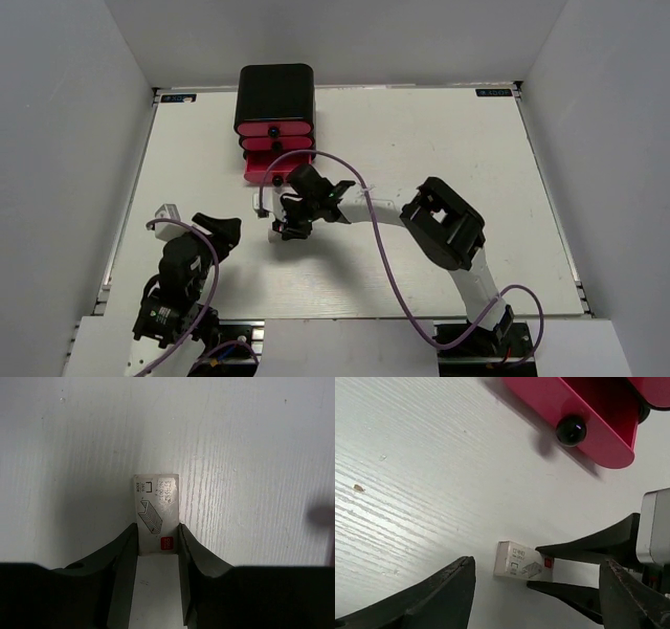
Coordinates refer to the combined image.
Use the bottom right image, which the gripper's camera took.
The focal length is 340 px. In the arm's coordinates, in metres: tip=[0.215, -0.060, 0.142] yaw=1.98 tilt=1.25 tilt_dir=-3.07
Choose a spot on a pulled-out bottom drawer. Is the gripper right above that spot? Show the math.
Pulled-out bottom drawer: pixel (571, 404)
Going straight down, the gripper lands at: (410, 580)
Offset right in the picture: about 0.112 m
Offset up in the picture: about 0.167 m
Picture right, in the arm's axes = (cos(yaw), sin(yaw)) = (cos(1.98), sin(1.98)) = (-0.398, 0.917)
Picture up, in the arm's axes = (-sin(yaw), cos(yaw)) = (-0.917, -0.398)
Move = offset right * picture right + offset up * picture up = 0.112 * (-0.398, 0.917) + 0.167 * (-0.917, -0.398) = (-0.198, 0.036) m
Goal = tip + move = (0.215, -0.060) + (-0.198, 0.036) = (0.017, -0.024) m
Distance to move = sqrt((-0.198)^2 + 0.036^2) = 0.201 m
Lined up (within 0.02 m)? 0.201 >= 0.02, so no
